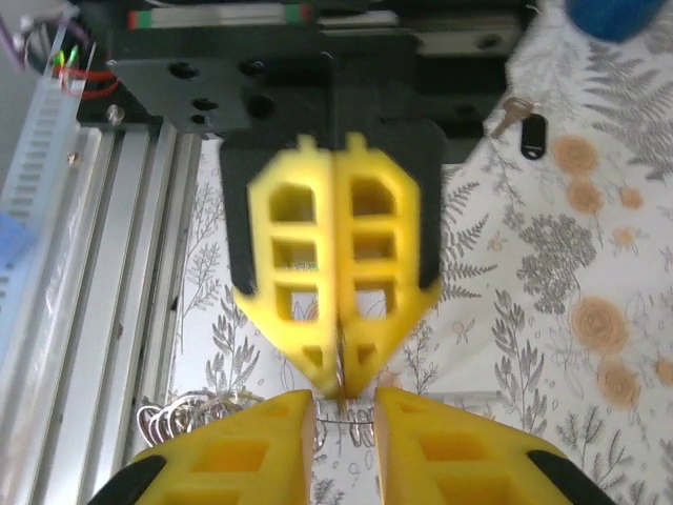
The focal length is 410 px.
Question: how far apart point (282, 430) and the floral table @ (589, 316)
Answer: 30.2cm

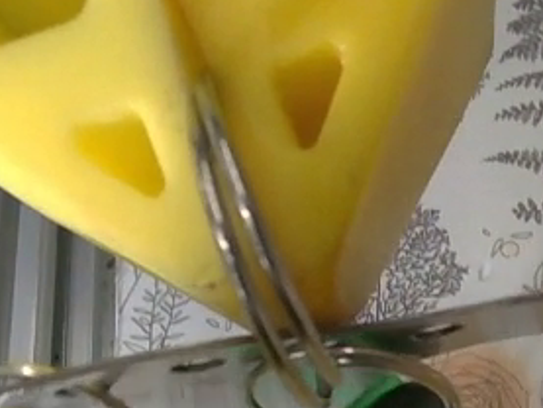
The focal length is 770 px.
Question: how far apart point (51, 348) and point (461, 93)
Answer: 23.5cm

